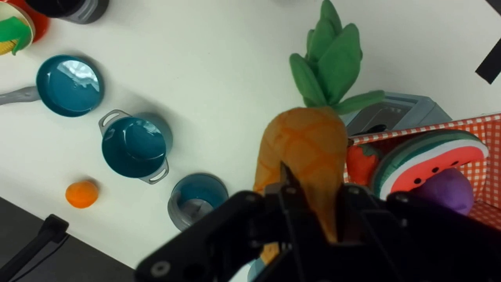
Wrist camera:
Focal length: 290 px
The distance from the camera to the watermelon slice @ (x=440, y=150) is 32cm.
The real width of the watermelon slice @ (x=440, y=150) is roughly 5cm.
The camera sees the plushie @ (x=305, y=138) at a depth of 15cm.
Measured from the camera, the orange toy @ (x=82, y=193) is 58cm away.
